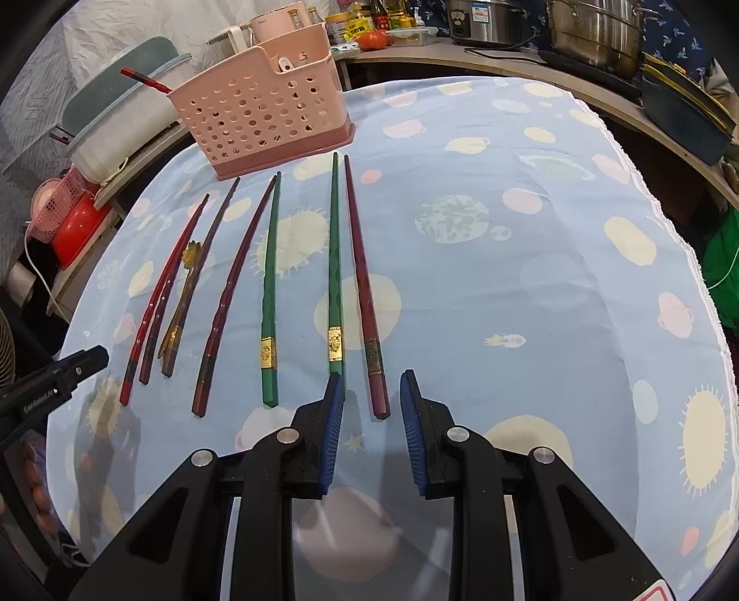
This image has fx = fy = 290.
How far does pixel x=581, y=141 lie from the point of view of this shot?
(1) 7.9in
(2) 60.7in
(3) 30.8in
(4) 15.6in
1
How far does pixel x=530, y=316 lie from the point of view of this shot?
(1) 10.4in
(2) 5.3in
2
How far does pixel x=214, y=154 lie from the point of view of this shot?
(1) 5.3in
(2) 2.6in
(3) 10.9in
3
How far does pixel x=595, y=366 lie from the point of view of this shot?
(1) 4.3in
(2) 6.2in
1
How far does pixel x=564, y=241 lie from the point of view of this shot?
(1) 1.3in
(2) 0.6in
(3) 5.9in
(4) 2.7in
3
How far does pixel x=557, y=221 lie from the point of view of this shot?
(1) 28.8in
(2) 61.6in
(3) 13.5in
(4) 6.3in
4
